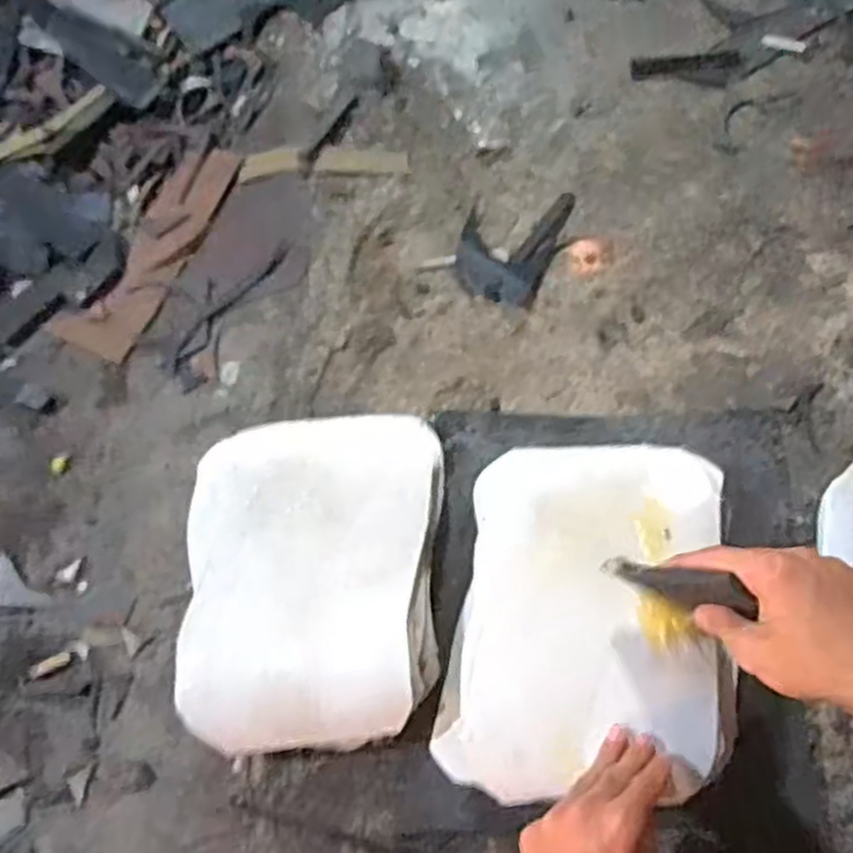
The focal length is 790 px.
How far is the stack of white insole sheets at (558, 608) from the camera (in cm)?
59.4
